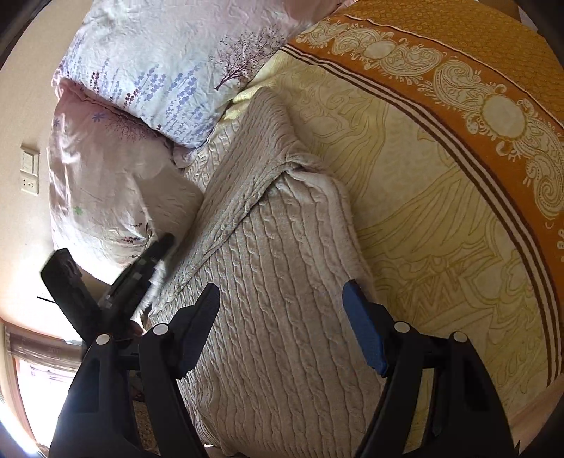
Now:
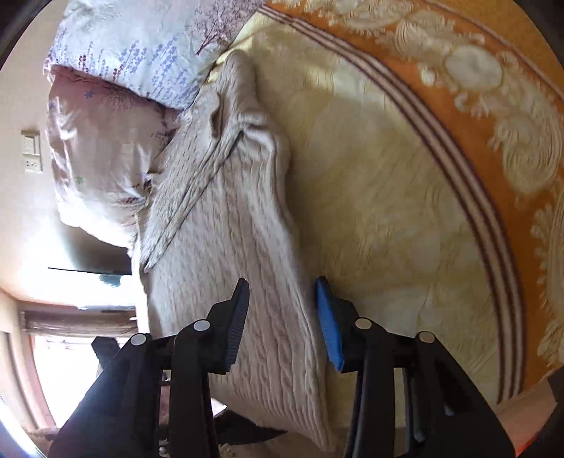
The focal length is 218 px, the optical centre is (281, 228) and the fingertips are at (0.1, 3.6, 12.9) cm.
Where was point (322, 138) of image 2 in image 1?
[381, 187]
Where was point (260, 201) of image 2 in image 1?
[324, 247]
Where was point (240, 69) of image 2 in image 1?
[275, 107]
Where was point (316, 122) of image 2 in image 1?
[374, 167]
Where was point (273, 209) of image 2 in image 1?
[348, 255]
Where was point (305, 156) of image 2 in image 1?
[366, 202]
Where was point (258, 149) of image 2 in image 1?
[307, 192]
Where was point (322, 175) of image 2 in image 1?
[386, 224]
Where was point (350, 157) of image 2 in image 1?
[413, 205]
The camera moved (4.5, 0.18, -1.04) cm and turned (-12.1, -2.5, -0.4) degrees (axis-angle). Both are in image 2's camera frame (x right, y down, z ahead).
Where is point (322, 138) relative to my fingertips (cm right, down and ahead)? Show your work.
Same point in image 1: (381, 187)
Lens distortion: too large to triangulate
Depth ≈ 12.6 cm
Right of the camera ≈ 2.6 cm
Down from the camera ≈ -5.6 cm
Offset = (right, down, depth) - fingertips = (2.6, -5.6, 12.6) - (0.1, 3.6, 12.9) = (2.5, -9.2, -0.3) cm
Would the fingertips close on that exact spot? no
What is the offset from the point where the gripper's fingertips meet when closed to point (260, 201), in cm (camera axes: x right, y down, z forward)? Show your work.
Same point in image 1: (324, 247)
Lens distortion: small
Without the rotation = (324, 247) rotated by (12.1, 2.5, 0.4) degrees = (334, 201)
Parallax in x = 334 - 260 = 74 px
Pixels from centre = 334 - 281 = 53 px
Depth = (focal length * move right - pixels from centre * move ahead) / parallax = (218 * 4.5 - 53 * (-1.04)) / 74 = (981 - (-55.12)) / 74 = 1036.12 / 74 = 14.0 cm
Right of the camera = (x - centre x) * depth / focal length = (260 - 281) * 14.0 / 218 = -1.3 cm
Down from the camera = (y - centre y) * depth / focal length = (201 - 228) * 14.0 / 218 = -1.7 cm
Offset = (right, down, depth) - fingertips = (-1.3, -1.7, 14.0) - (0.1, 3.6, 12.9) = (-1.4, -5.3, 1.1) cm
Would the fingertips close on that exact spot? no
